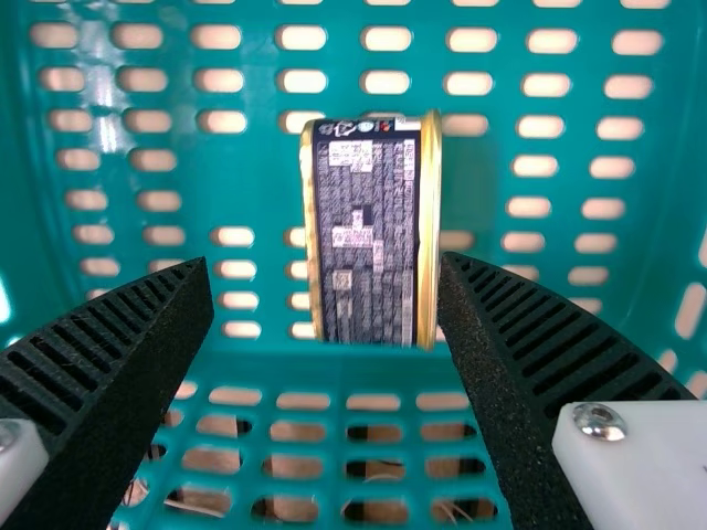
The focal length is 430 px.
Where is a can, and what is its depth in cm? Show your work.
Pixel: (371, 170)
Opposite edges: (366, 342), (371, 117)
Apparent size = sqrt((371 - 366)^2 + (342 - 117)^2) = 225 px
Real size ≈ 8.8 cm
Distance from the camera = focal length * real size / apparent size = 430 * 8.8 / 225 = 16.8 cm
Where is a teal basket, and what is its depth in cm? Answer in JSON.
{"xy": [150, 138], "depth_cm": 20.5}
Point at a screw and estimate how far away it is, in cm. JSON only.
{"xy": [600, 422], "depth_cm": 6.5}
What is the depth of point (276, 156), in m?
0.207
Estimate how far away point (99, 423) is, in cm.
7.9
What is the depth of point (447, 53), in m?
0.190
